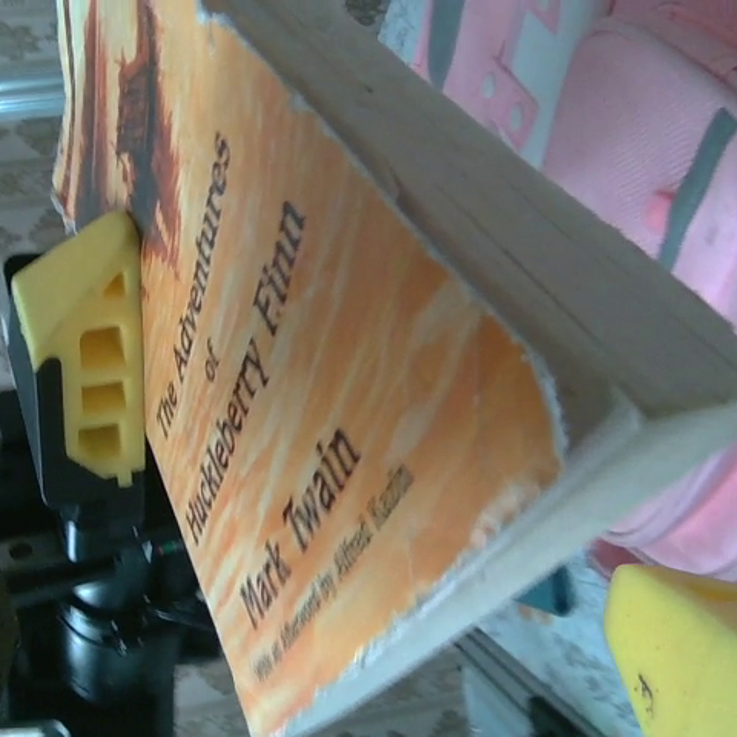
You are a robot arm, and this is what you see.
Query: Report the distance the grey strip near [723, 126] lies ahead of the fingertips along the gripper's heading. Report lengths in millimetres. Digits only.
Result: 116
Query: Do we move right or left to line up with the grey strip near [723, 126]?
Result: right
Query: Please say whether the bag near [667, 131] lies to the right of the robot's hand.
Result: Yes
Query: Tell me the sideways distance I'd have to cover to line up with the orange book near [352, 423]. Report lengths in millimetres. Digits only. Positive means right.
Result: 5
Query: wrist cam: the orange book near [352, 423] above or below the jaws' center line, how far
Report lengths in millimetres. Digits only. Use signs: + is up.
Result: 37
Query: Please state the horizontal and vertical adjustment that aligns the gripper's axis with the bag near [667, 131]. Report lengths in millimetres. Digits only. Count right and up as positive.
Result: 121, 60
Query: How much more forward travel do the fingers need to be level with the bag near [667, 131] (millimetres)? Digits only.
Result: 141
